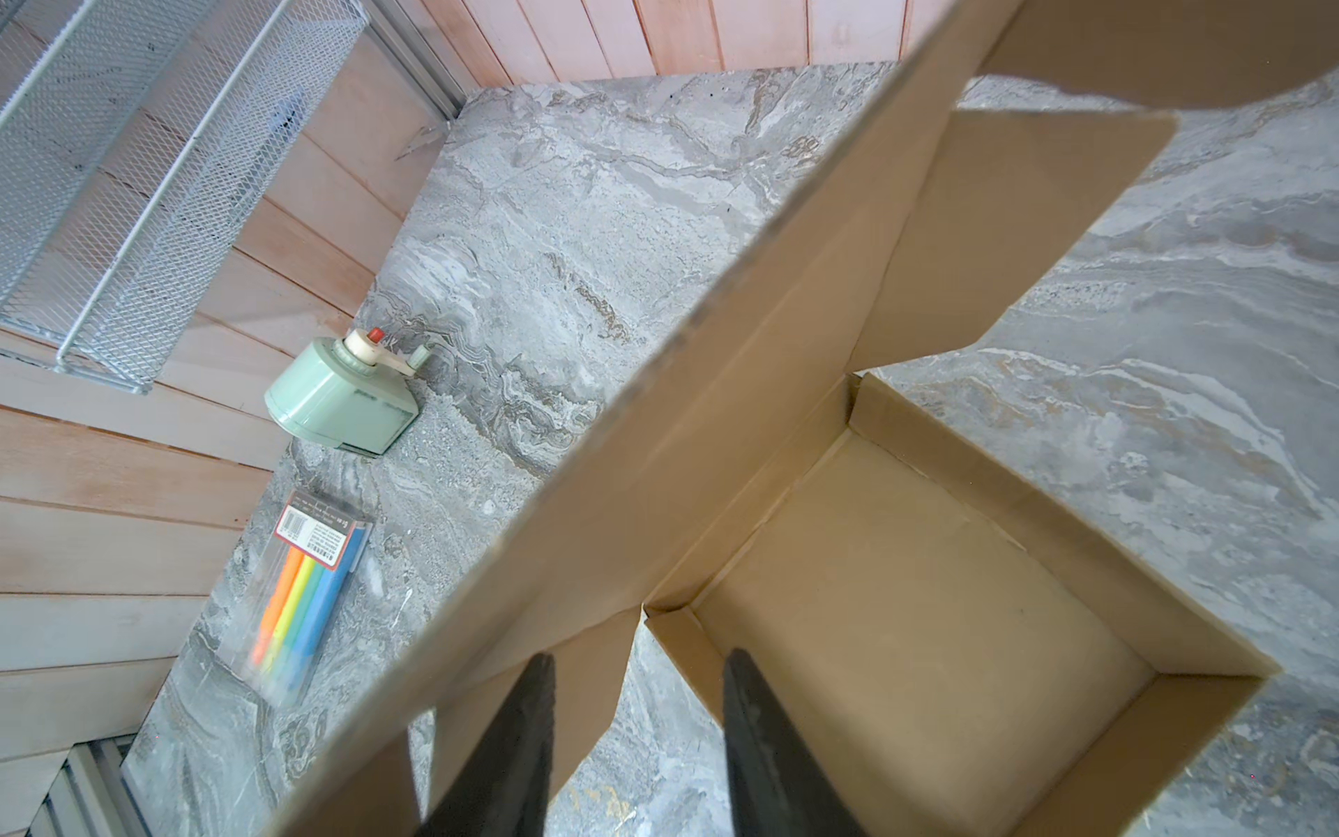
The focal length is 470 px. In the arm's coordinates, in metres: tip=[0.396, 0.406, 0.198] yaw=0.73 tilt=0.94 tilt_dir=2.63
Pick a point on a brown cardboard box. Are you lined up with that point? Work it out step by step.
Brown cardboard box: at (1001, 681)
Going straight down, the gripper lands at: (768, 641)
Offset right in the picture: about 0.097 m
Offset up in the picture: about -0.014 m
Picture right, in the arm's axes = (cos(yaw), sin(yaw)) = (cos(0.73), sin(0.73)) = (0.745, 0.667)
Picture up, in the arm's axes = (-sin(yaw), cos(yaw)) = (-0.667, 0.745)
Move = offset right * picture right + offset up * picture up = 0.097 * (0.745, 0.667) + (-0.014) * (-0.667, 0.745) = (0.082, 0.054) m
New position = tip + move = (0.396, 0.406) + (0.082, 0.054) = (0.478, 0.460) m
Length of the move = sqrt(0.082^2 + 0.054^2) = 0.098 m
Lined up (within 0.02 m)? 0.098 >= 0.02, so no
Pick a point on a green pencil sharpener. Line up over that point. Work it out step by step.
Green pencil sharpener: at (341, 399)
Going straight down, the gripper lands at: (768, 641)
Offset right in the picture: about -0.282 m
Offset up in the picture: about 0.152 m
Picture right, in the arm's axes = (cos(yaw), sin(yaw)) = (cos(0.73), sin(0.73)) = (0.745, 0.667)
Picture up, in the arm's axes = (-sin(yaw), cos(yaw)) = (-0.667, 0.745)
Move = offset right * picture right + offset up * picture up = -0.282 * (0.745, 0.667) + 0.152 * (-0.667, 0.745) = (-0.311, -0.075) m
New position = tip + move = (0.396, 0.406) + (-0.311, -0.075) = (0.085, 0.331) m
Length of the move = sqrt((-0.311)^2 + (-0.075)^2) = 0.320 m
Already lined up (within 0.02 m)? 0.320 >= 0.02, so no
